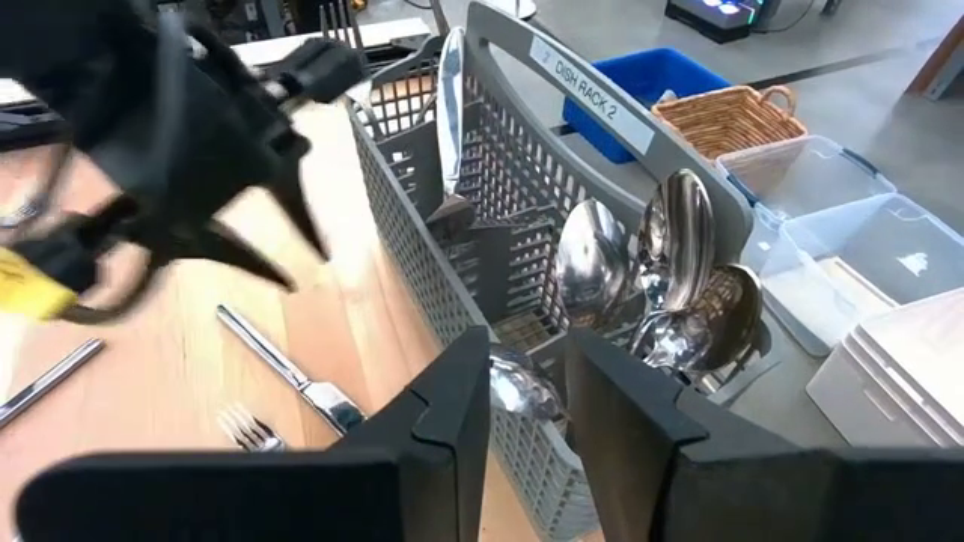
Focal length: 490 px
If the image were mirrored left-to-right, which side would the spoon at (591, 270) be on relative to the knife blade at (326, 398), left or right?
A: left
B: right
A: left
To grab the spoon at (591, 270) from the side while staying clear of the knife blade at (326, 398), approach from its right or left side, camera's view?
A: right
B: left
A: right
